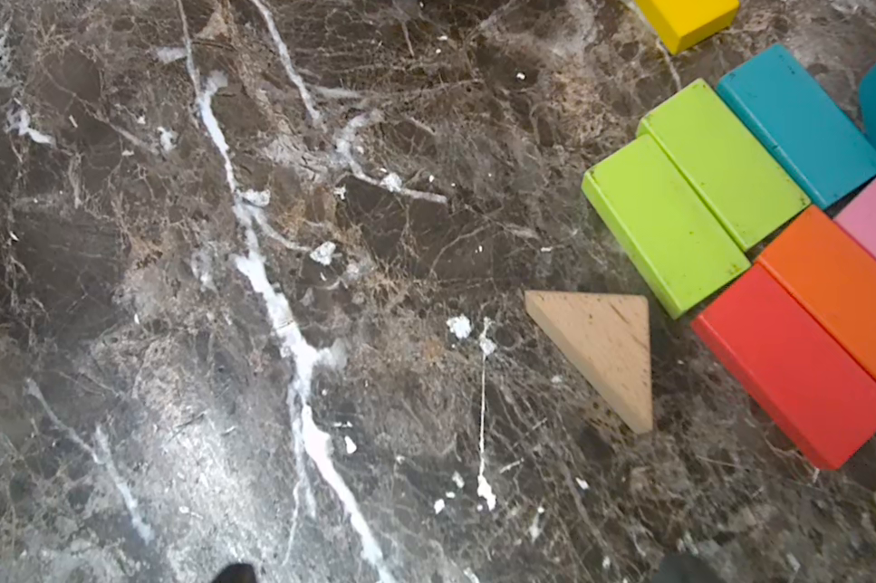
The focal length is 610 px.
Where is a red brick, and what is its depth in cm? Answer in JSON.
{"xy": [796, 364], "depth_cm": 20.3}
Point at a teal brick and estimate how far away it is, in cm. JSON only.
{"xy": [800, 124], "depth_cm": 22.8}
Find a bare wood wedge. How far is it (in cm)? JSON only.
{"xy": [603, 356], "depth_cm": 19.7}
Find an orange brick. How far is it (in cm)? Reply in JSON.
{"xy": [855, 301], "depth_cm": 20.7}
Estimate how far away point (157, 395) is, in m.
0.24
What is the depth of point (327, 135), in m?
0.27
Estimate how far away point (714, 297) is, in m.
0.22
